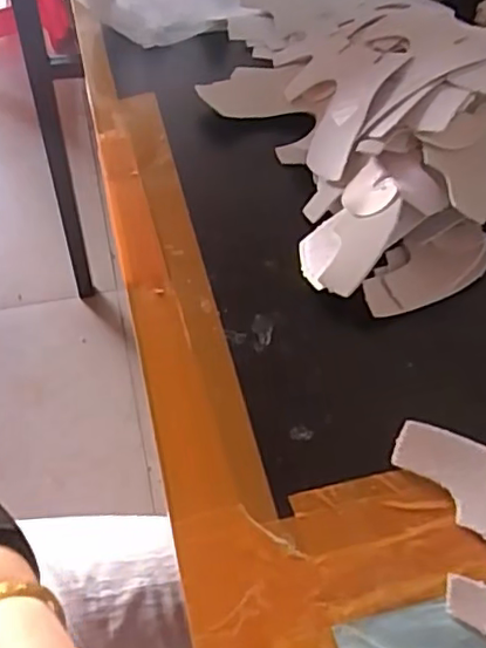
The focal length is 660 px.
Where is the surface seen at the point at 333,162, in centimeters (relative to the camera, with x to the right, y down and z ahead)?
(5.3, -9.5, 38.7)

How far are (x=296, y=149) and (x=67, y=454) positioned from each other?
77.4cm

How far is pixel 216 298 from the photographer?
0.36 metres

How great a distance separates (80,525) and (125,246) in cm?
24.3

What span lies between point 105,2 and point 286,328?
304 mm

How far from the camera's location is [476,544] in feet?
0.96

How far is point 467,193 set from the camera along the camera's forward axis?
35.0 centimetres

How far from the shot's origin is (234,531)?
290 mm

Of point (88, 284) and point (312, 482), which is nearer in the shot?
point (312, 482)

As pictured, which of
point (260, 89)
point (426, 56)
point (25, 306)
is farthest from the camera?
point (25, 306)

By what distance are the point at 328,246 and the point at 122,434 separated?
796 mm

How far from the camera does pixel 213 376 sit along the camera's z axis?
1.099 ft

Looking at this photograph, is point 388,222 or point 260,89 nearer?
point 388,222

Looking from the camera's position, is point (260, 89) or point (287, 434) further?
point (260, 89)

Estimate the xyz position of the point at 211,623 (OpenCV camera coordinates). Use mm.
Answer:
(-13, 113, 270)

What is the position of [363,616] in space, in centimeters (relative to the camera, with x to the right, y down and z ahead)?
(4.5, 11.0, 27.5)

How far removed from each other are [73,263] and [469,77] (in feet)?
3.33

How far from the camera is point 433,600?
0.28 metres

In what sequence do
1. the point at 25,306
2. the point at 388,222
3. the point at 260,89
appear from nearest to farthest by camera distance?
the point at 388,222 < the point at 260,89 < the point at 25,306

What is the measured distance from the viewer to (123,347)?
4.001 feet

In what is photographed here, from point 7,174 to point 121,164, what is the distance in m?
1.13

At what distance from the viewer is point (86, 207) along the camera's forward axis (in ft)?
4.35

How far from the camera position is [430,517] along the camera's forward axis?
298mm
